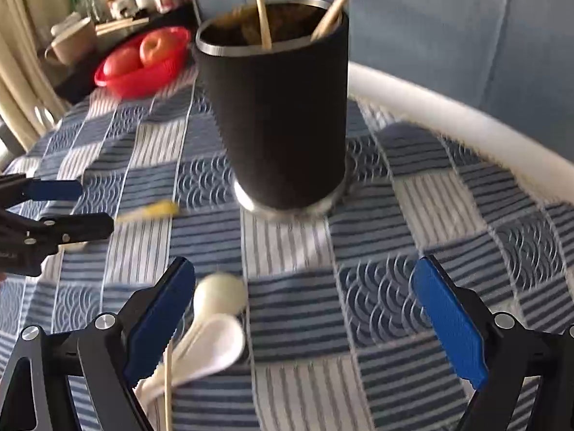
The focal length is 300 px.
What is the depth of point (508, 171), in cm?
27.6
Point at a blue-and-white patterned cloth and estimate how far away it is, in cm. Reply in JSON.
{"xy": [343, 389], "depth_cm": 17.2}
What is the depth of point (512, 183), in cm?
26.5
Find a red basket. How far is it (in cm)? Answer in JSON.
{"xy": [143, 82], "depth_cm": 39.7}
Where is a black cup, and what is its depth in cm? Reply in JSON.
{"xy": [281, 100], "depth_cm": 17.5}
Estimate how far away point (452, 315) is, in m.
0.08
